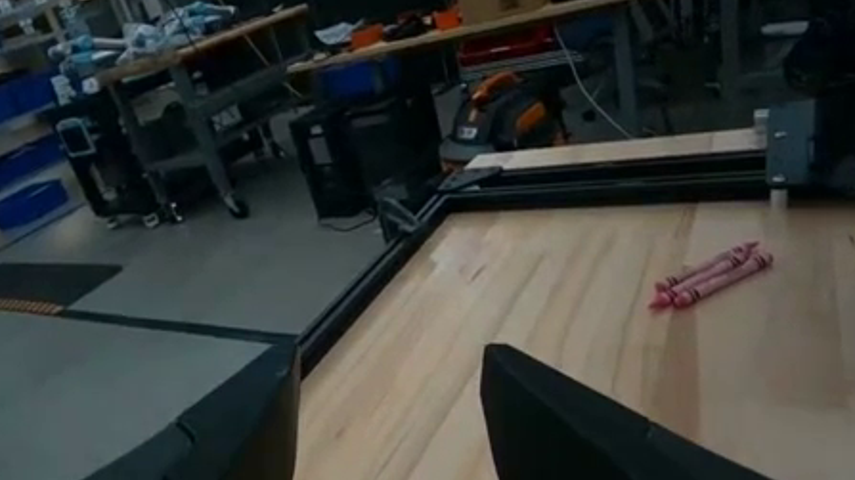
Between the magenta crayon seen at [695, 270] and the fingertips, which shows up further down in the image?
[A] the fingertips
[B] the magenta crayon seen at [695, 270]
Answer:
A
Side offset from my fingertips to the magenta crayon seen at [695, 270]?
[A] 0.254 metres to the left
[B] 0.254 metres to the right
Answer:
B
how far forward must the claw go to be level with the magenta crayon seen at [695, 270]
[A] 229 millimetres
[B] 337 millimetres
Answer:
B
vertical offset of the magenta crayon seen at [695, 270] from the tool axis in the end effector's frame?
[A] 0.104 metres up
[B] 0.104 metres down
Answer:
B
